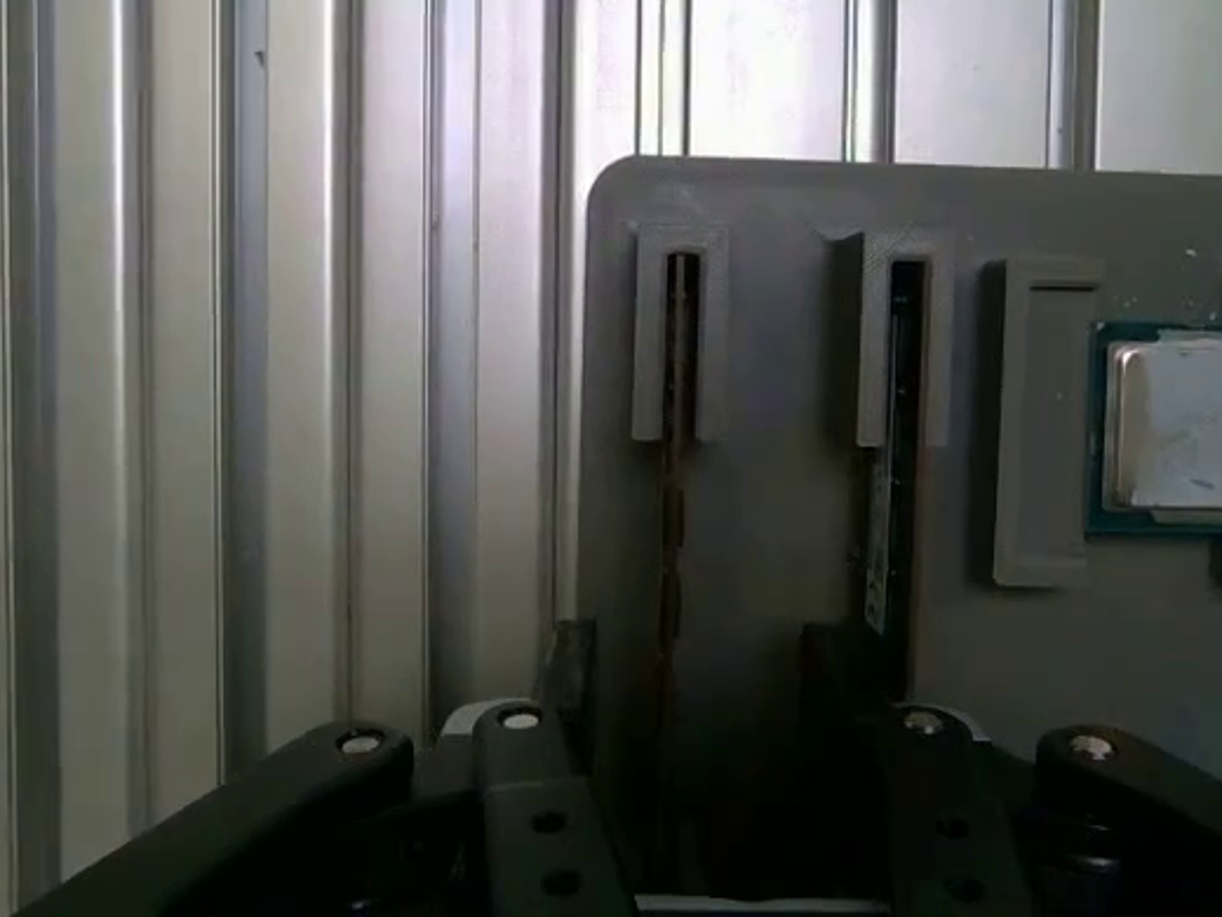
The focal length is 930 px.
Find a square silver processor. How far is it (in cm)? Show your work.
Position in the image: (1194, 417)
Edge pixels: (1193, 514), (1198, 333)
Apparent size = √((1198 - 1193)² + (514 - 333)²) = 181 px
Physical size ≈ 3.1 cm
Depth = focal length · physical size / apparent size = 930 · 3.1 / 181 = 15.9 cm
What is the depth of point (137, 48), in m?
0.172
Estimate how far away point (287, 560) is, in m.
0.177
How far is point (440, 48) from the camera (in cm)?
17.3
